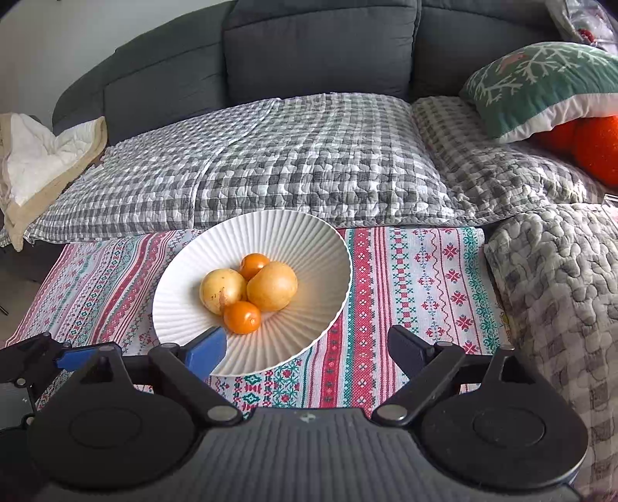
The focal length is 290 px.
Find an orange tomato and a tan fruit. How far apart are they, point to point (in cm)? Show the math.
Orange tomato: pixel (241, 317), depth ≈ 25.1 cm
Tan fruit: pixel (273, 286), depth ≈ 25.7 cm
Difference in the image plane ≈ 4.0 cm
Depth difference = 25.7 - 25.1 = 0.6 cm
Total distance = √(difference in the image plane² + depth difference²) = √(4.0² + 0.6²) = 4.0 cm
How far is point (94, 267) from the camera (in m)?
0.413
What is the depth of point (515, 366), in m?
0.068
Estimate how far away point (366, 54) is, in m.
0.590
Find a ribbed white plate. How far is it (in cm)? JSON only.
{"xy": [297, 239], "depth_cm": 32.2}
